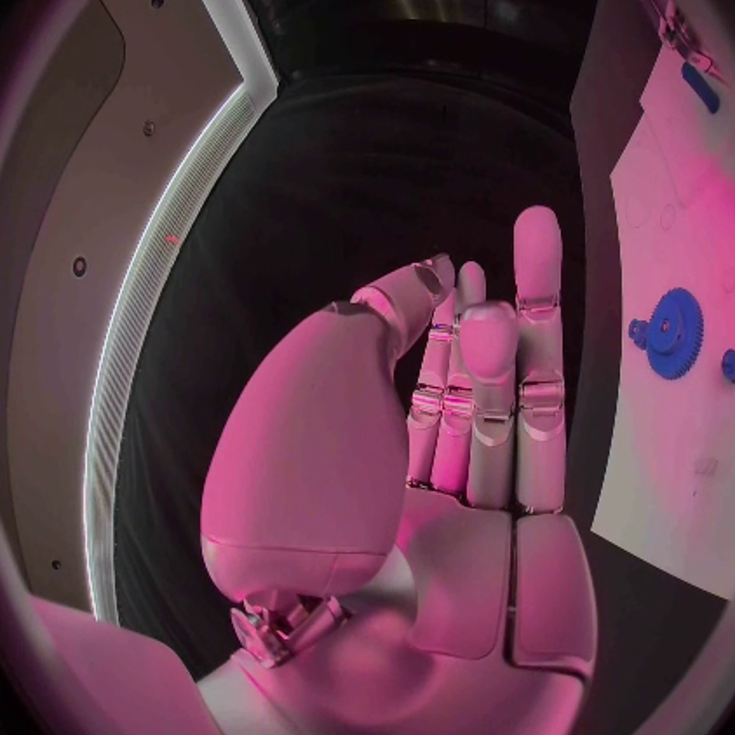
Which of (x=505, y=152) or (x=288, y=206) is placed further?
(x=288, y=206)

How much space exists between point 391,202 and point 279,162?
0.582 meters

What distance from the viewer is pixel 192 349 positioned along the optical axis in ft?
2.623

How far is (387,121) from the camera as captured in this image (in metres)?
0.710

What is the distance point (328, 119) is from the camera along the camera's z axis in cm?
80.9

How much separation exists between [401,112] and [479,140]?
0.325 meters

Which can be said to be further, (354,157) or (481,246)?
(354,157)

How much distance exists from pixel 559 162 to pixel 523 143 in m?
0.135

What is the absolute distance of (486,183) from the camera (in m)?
0.563

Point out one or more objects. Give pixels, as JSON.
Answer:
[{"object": "gear", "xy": [673, 330]}]

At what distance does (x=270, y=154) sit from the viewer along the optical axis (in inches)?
34.53

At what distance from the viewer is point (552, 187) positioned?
0.496m

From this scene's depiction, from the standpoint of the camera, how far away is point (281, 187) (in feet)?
2.639

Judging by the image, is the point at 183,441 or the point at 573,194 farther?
the point at 183,441

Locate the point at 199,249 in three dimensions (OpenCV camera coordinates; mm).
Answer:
(-793, -423, 907)

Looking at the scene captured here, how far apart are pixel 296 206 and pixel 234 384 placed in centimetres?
53.4

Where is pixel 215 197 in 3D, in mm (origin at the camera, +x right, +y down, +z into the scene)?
(-792, -675, 957)

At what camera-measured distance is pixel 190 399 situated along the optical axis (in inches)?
30.04
